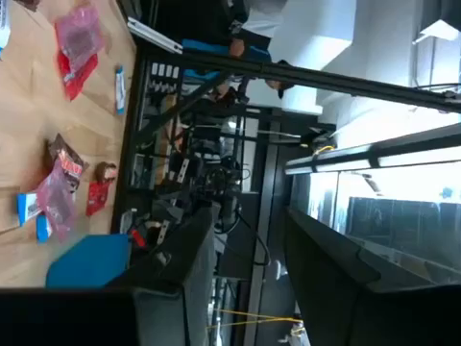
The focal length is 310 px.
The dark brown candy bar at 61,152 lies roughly 0.36 meters from the fingertips.
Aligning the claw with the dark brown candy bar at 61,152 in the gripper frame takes 0.22 meters to the left and 0.06 meters down.
